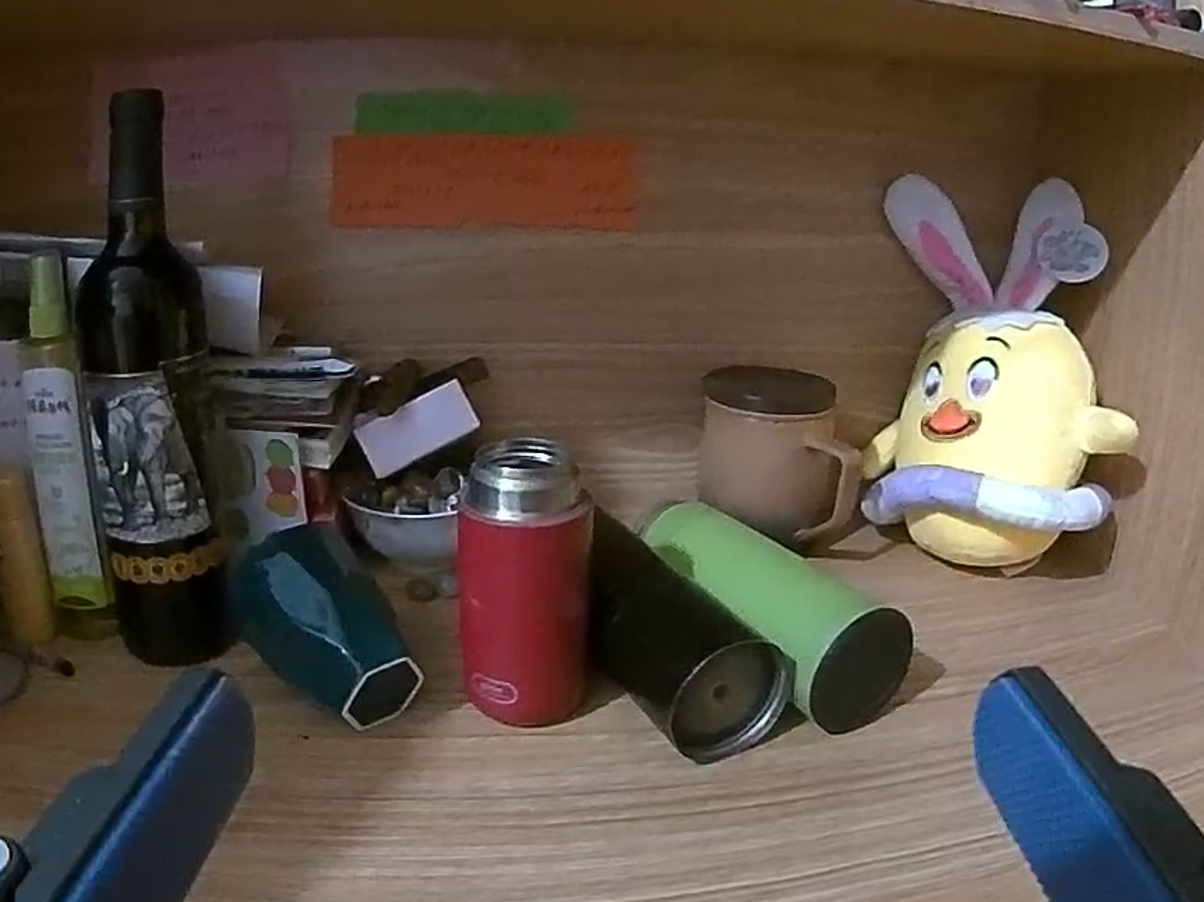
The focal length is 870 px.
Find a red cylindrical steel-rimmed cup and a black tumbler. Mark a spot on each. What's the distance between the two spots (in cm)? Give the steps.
Red cylindrical steel-rimmed cup: pixel (523, 601), depth ≈ 37.6 cm
Black tumbler: pixel (685, 656), depth ≈ 36.3 cm
Offset across the image ≈ 7.4 cm
Depth offset = 37.6 - 36.3 = 1.3 cm
Total distance = sqrt(offset across the image^2 + depth offset^2) = sqrt(7.4^2 + 1.3^2) = 7.5 cm
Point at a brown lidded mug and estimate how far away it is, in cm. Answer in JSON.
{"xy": [775, 448], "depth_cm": 54.9}
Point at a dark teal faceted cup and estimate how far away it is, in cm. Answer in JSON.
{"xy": [330, 631], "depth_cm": 37.5}
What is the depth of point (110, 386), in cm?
36.7
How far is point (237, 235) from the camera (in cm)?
54.3
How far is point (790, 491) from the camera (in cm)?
55.8
